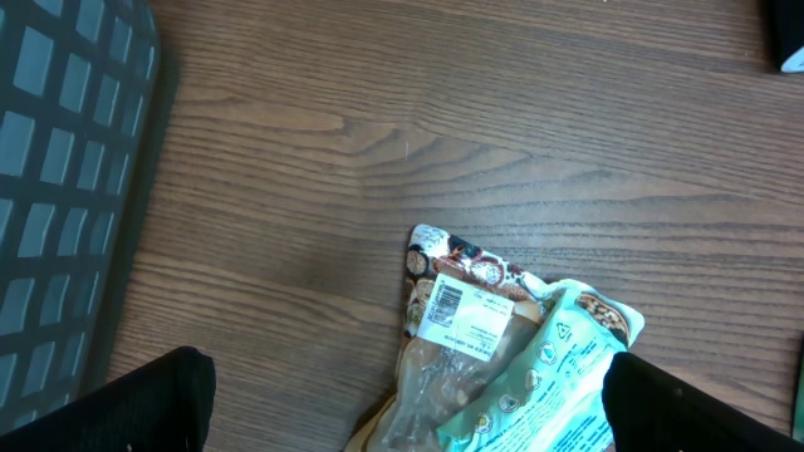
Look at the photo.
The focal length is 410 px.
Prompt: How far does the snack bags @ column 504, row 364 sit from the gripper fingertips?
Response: ~6.5 in

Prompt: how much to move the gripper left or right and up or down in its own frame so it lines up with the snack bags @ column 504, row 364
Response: right: 2.3 in; down: 4.2 in

